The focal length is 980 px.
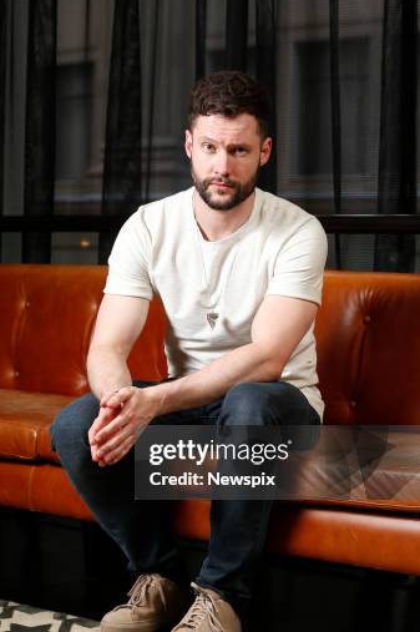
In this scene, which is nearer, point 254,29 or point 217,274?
point 217,274

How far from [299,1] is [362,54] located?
262 mm

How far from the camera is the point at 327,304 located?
2.57 m

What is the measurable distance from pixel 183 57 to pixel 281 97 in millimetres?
397

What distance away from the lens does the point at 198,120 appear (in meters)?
2.18

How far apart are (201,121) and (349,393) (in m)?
0.81

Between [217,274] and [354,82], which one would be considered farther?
[354,82]

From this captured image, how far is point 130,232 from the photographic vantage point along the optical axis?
7.49ft

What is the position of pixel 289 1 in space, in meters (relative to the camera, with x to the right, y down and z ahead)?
(0.24, -0.94, 2.98)

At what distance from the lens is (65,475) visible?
228 centimetres

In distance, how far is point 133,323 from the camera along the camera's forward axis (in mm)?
2234

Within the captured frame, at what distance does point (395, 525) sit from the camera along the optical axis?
191 centimetres

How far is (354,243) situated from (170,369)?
0.88 metres

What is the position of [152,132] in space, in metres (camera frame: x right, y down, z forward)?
(-0.19, -0.60, 3.23)

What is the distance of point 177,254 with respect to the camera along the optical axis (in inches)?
88.3

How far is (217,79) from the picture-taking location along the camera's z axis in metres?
2.17

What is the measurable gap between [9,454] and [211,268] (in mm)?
673

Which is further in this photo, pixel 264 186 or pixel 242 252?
pixel 264 186

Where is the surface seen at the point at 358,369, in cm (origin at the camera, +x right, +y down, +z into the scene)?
(38, 14, 252)

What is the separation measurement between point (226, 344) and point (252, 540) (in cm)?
46

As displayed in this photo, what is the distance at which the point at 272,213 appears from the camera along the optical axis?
7.36 ft
